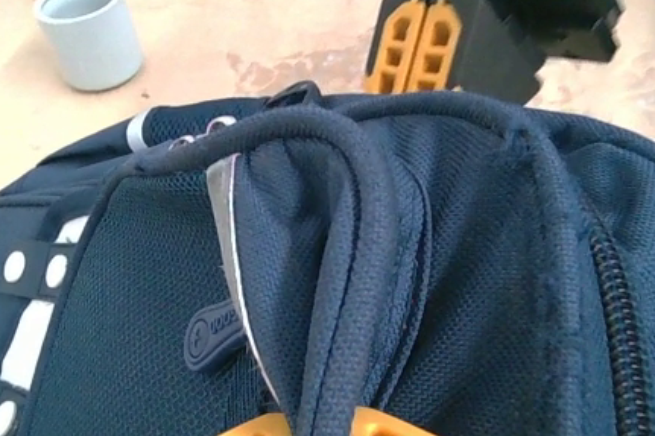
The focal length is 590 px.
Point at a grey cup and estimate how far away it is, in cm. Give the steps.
Position in the image: (91, 32)
Edge pixels: (53, 49), (131, 17)
Size in the image = sqrt((131 - 53)**2 + (49 - 17)**2) = 84 px
Actual size ~ 7.0 cm
Depth = focal length * actual size / size in the image = 590 * 7.0 / 84 = 49.2 cm
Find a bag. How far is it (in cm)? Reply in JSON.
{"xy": [512, 319], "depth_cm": 10.0}
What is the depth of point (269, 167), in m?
0.113
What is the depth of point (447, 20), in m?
0.232
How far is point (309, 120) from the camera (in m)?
0.106
